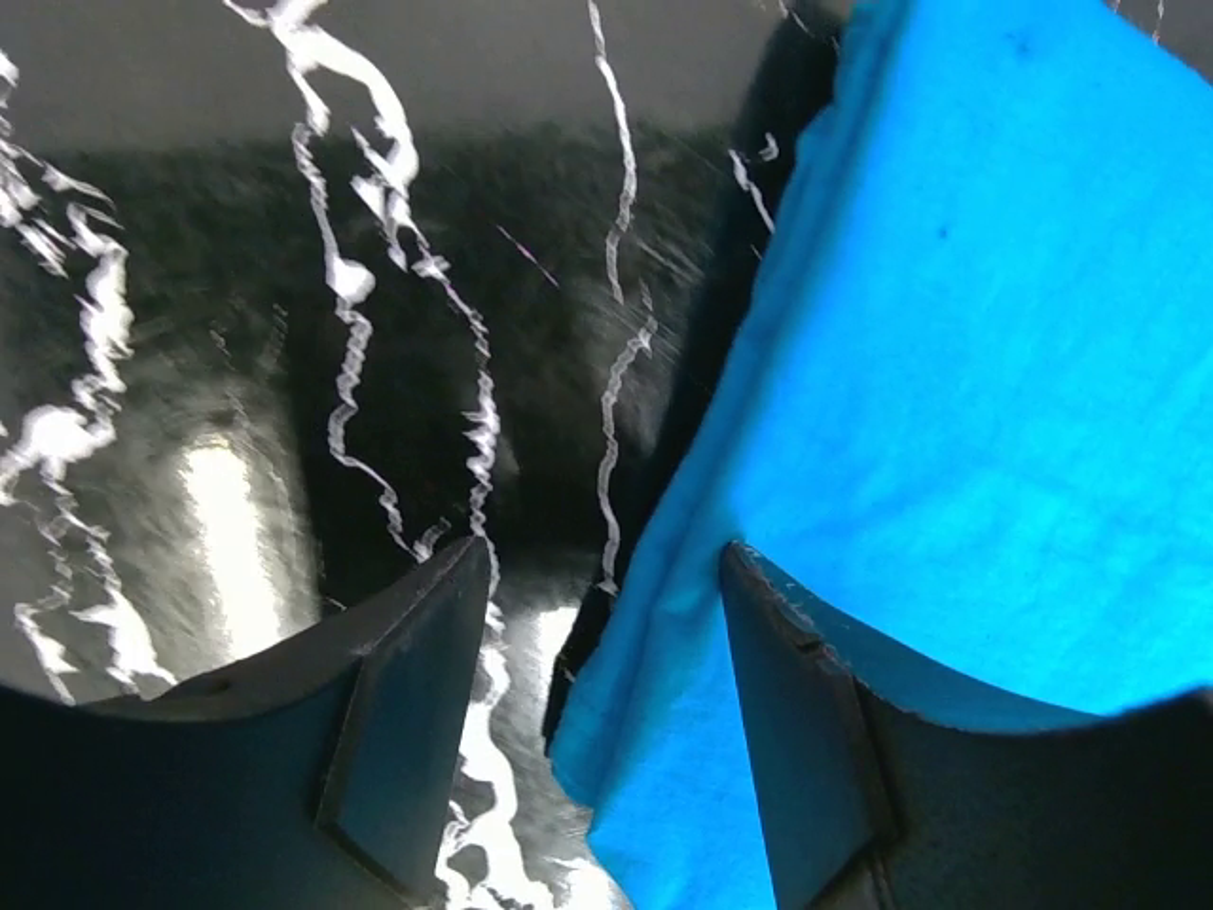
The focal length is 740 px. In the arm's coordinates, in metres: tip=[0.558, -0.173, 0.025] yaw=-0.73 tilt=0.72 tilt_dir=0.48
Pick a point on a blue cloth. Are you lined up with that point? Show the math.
Blue cloth: at (958, 427)
Where the gripper would land if lowered vertically: (585, 541)
Offset right in the picture ≈ 0.067 m
Offset up in the picture ≈ 0.028 m
Picture right, in the arm's axes = (cos(yaw), sin(yaw)) = (cos(-0.73), sin(-0.73)) = (0.745, -0.667)
Picture up, in the arm's axes = (-sin(yaw), cos(yaw)) = (0.667, 0.745)
Move = offset right × picture right + offset up × picture up = 0.067 × (0.745, -0.667) + 0.028 × (0.667, 0.745) = (0.069, -0.024) m
Goal = tip + move = (0.558, -0.173) + (0.069, -0.024) = (0.627, -0.197) m
Length of the move = √(0.069² + (-0.024)²) = 0.073 m
Lined up (within 0.02 m)? 0.073 ≥ 0.02, so no
